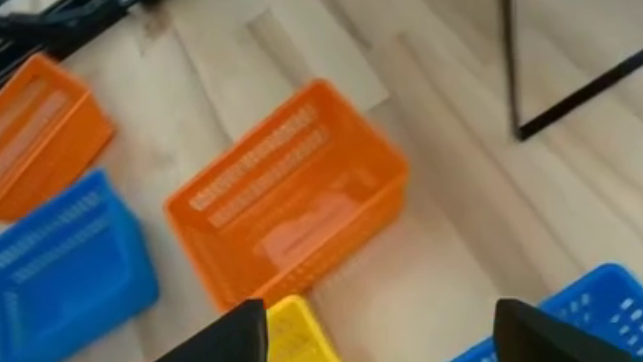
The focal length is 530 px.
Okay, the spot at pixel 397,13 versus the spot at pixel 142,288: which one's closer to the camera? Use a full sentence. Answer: From the camera's viewpoint, the closer of the spot at pixel 397,13 and the spot at pixel 142,288 is the spot at pixel 142,288.
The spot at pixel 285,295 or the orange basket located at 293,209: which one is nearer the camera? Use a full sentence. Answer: Of the spot at pixel 285,295 and the orange basket located at 293,209, the camera is closer to the spot at pixel 285,295.
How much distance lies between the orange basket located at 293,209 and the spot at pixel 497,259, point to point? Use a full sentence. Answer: distance from the orange basket located at 293,209 to the spot at pixel 497,259 is roughly 6.3 in
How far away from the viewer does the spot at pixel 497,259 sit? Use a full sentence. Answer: Along the camera's viewing axis, the spot at pixel 497,259 is 13.7 in out.
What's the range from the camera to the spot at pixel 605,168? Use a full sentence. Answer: The spot at pixel 605,168 sits 13.8 in from the camera.
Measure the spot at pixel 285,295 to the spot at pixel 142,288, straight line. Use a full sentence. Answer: A string stretched from the spot at pixel 285,295 to the spot at pixel 142,288 would measure 4.7 in.
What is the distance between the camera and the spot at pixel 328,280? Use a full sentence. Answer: The camera is separated from the spot at pixel 328,280 by 15.1 in.
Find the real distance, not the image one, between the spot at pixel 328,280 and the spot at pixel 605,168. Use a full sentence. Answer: The straight-line distance between the spot at pixel 328,280 and the spot at pixel 605,168 is 8.0 in.
